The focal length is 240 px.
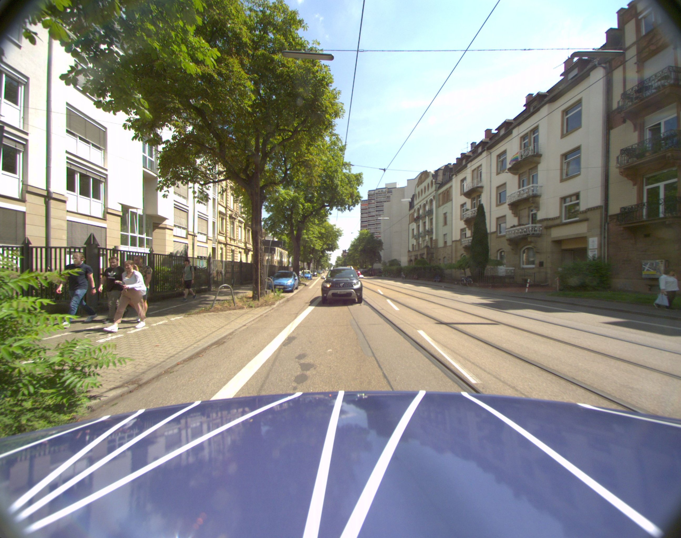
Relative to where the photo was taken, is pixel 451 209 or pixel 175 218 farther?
pixel 451 209

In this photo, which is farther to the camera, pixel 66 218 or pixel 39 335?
pixel 66 218

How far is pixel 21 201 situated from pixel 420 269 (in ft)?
118

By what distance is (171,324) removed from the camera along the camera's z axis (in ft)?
22.8

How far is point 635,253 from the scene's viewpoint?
14.7 m

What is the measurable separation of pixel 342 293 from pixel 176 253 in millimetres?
18254

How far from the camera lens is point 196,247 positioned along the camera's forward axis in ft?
77.9

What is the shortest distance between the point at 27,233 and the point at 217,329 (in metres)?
11.4

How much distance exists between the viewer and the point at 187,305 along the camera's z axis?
394 inches

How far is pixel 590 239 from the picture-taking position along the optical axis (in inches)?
667

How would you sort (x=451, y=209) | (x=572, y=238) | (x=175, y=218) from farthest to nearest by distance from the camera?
1. (x=451, y=209)
2. (x=175, y=218)
3. (x=572, y=238)

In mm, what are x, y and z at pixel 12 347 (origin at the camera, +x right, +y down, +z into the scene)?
(-3218, 744, 2336)

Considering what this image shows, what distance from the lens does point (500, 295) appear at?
1589 centimetres

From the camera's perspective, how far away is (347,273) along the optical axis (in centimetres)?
1151

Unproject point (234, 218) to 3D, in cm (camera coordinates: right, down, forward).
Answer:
(-1472, -731, 3289)

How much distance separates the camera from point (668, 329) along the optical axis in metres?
6.93

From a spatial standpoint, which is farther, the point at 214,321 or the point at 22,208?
the point at 22,208

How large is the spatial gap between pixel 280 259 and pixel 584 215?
196ft

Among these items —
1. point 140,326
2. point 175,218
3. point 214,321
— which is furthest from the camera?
point 175,218

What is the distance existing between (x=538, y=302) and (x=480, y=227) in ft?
34.5

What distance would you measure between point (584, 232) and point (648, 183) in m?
4.43

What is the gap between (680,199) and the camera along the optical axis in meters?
12.7

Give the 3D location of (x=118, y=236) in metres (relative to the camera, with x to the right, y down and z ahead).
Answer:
(-13.97, -2.21, 14.93)
